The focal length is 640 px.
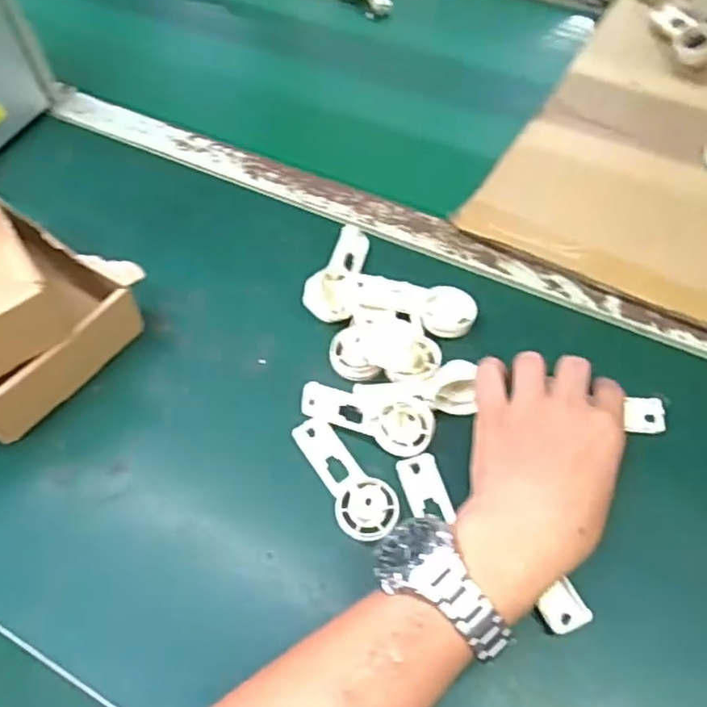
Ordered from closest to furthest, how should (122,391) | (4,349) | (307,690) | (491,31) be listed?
1. (307,690)
2. (4,349)
3. (122,391)
4. (491,31)

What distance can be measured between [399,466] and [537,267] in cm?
21.1

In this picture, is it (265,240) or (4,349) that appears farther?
(265,240)

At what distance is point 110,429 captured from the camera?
0.464 m

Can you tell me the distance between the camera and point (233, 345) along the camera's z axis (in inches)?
19.53

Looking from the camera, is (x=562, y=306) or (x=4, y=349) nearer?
(x=4, y=349)

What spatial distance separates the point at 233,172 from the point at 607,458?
42.7cm

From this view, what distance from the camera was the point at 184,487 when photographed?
0.456 metres

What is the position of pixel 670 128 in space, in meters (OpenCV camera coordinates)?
(0.285, -0.202, 0.596)

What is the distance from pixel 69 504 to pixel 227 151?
14.44 inches

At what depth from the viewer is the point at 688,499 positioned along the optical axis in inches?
18.12

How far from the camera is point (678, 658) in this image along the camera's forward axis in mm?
425

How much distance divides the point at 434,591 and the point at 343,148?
63.4 centimetres

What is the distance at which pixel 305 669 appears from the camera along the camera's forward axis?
308 mm

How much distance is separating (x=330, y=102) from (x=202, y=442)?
52.3cm

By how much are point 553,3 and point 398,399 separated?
582 mm

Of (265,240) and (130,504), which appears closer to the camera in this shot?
(130,504)

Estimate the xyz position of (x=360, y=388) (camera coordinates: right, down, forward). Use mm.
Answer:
(5, 25, 450)

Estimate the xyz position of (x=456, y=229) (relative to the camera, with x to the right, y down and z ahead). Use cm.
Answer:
(8.7, -10.5, 55.3)

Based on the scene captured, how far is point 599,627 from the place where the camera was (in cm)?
45.1

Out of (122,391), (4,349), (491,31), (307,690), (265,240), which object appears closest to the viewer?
(307,690)

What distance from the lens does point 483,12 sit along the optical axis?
78.4 centimetres

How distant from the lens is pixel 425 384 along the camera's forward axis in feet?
1.467
